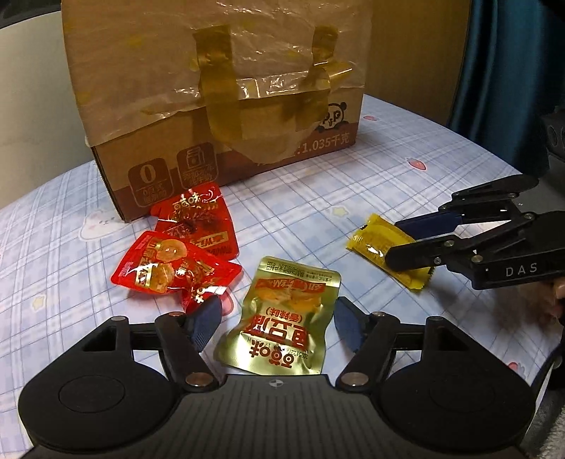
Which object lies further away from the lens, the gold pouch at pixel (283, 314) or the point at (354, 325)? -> the gold pouch at pixel (283, 314)
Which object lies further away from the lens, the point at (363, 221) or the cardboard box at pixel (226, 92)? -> the point at (363, 221)
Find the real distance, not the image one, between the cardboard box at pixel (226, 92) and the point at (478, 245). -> 21.4cm
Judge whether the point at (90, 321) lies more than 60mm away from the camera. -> yep
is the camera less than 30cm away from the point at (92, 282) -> yep
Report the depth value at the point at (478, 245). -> 12.2cm
